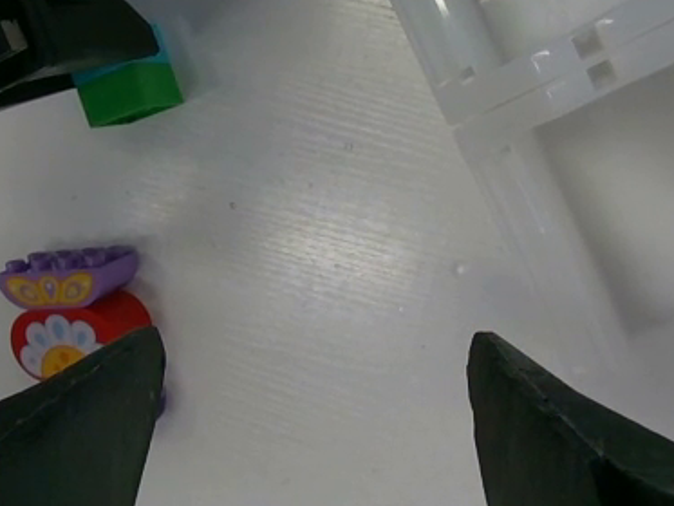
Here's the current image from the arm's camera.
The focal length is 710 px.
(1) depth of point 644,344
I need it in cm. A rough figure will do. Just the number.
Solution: 29
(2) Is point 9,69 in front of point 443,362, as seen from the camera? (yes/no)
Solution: Yes.
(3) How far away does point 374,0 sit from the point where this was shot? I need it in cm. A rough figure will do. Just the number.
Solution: 29
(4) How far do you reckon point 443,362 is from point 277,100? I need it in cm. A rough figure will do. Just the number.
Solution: 14
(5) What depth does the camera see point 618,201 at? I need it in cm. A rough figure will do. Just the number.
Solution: 28
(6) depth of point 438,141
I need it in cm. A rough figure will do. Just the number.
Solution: 30
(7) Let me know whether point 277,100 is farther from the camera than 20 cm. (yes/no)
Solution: Yes.
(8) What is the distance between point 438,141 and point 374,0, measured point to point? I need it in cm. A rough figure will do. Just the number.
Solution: 6
